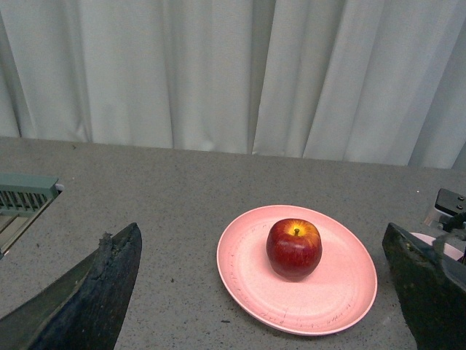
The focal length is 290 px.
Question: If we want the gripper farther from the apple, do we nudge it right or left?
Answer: left

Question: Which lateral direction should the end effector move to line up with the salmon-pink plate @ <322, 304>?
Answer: right

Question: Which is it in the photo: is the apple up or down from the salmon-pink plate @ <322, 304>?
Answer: up

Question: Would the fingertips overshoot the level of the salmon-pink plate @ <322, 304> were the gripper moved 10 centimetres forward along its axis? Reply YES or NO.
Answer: NO

